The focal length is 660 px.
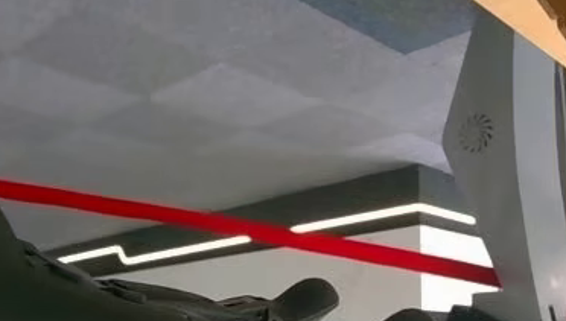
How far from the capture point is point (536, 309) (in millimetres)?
1230

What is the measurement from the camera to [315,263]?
3.69m

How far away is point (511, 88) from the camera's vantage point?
1.41 meters

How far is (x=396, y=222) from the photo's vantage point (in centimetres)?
337.1
